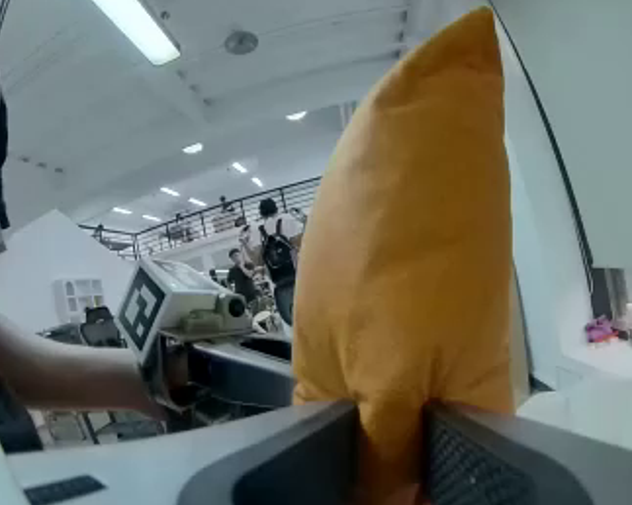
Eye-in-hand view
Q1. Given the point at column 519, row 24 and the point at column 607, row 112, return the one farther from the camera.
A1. The point at column 519, row 24

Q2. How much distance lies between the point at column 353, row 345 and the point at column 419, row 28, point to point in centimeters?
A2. 279.1 cm

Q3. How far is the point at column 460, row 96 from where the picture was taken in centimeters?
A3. 8.7 cm

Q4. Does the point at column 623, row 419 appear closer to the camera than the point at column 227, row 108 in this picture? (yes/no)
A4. Yes

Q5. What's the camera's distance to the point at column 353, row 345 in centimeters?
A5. 9.9 cm

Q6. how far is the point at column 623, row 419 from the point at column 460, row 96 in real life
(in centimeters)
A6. 120.0 cm

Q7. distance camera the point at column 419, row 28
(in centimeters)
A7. 199.9 cm

